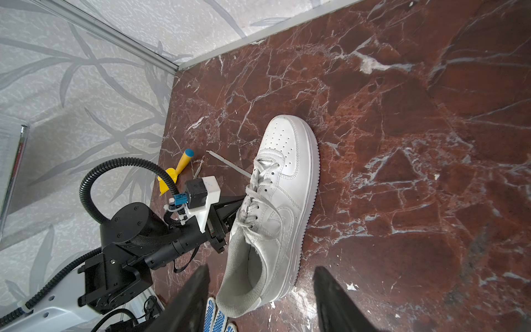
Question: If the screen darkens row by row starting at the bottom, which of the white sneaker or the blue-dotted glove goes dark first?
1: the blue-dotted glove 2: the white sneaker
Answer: 1

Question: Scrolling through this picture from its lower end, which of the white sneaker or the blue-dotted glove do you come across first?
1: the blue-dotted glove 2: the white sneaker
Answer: 1

